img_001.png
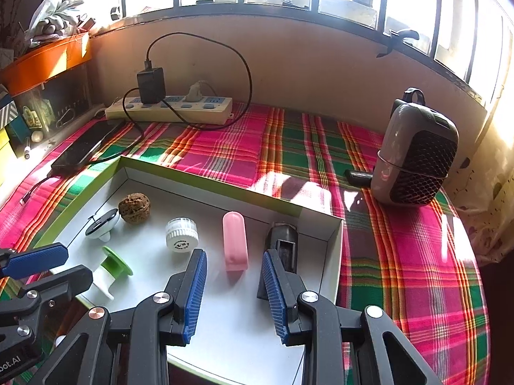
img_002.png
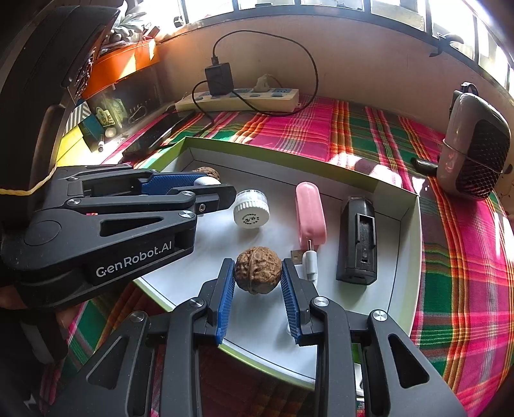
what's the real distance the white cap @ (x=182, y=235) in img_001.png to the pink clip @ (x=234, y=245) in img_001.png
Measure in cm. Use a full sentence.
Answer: The real-world distance between the white cap @ (x=182, y=235) in img_001.png and the pink clip @ (x=234, y=245) in img_001.png is approximately 4.1 cm.
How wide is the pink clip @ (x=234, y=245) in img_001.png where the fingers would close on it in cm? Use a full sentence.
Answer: The physical width of the pink clip @ (x=234, y=245) in img_001.png comes out to 1.8 cm.
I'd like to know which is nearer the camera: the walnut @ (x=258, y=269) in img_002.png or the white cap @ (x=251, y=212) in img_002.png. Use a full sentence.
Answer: Comparing how far the walnut @ (x=258, y=269) in img_002.png and the white cap @ (x=251, y=212) in img_002.png are from the camera, the nearer is the walnut.
